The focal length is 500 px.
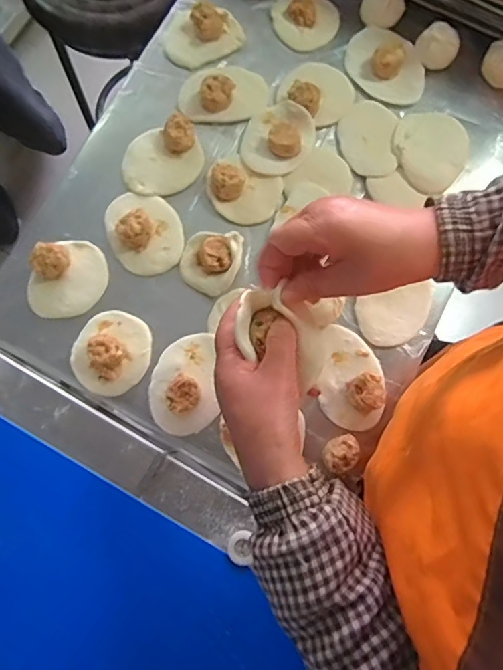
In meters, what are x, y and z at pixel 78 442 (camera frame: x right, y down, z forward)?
(-0.180, 0.112, 0.522)

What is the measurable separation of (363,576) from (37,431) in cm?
36.1

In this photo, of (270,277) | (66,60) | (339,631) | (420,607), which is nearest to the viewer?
(420,607)

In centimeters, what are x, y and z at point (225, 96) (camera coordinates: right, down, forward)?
(-3.2, -29.4, 61.8)

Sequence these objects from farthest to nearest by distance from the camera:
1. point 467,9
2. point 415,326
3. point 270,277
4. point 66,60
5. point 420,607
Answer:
1. point 66,60
2. point 467,9
3. point 415,326
4. point 270,277
5. point 420,607

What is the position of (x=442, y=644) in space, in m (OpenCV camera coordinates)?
(0.087, 0.141, 0.228)

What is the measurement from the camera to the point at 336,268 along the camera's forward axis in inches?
13.57

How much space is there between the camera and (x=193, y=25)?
2.116 ft

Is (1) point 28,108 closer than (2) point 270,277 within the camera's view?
No

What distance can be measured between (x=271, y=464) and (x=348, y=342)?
0.27 m

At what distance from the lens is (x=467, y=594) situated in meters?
0.22

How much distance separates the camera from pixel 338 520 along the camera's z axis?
0.31 metres

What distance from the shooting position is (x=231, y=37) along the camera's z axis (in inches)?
25.59

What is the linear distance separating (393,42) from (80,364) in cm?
55.1

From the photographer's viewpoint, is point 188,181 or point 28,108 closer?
point 188,181

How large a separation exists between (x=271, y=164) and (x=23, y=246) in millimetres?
315

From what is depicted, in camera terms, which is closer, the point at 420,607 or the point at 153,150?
the point at 420,607

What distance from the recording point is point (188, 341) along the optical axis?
57.7cm

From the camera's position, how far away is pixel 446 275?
0.34m

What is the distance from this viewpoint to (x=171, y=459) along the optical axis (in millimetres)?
524

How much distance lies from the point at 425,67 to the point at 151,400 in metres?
0.54

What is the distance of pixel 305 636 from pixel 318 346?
0.19 m

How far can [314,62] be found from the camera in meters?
0.65
